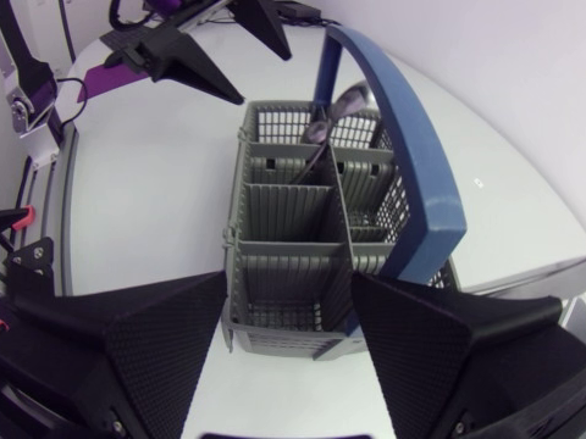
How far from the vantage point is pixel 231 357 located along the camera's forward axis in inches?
9.01

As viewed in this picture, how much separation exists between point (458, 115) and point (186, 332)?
69.3 centimetres

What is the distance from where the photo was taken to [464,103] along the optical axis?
1.983ft

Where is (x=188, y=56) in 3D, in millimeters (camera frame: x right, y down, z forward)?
(-78, -120, 169)

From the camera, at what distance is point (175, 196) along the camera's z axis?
13.05 inches

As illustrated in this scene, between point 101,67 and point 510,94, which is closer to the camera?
point 510,94

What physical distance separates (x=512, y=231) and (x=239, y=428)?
45.8 centimetres

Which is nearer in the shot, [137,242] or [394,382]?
[394,382]

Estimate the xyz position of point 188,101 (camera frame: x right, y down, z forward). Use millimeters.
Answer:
(-199, -222, 467)

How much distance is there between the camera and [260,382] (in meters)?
0.218

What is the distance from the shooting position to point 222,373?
0.219 metres

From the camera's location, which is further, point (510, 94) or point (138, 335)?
point (510, 94)

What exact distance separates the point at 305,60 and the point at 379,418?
0.729m

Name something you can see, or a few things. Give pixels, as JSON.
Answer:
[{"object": "silver blade", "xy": [548, 274]}]

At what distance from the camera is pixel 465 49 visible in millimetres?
517

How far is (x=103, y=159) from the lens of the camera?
1.190 ft

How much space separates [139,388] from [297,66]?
2.235ft

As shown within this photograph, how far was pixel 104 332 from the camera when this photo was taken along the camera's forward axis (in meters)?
0.040
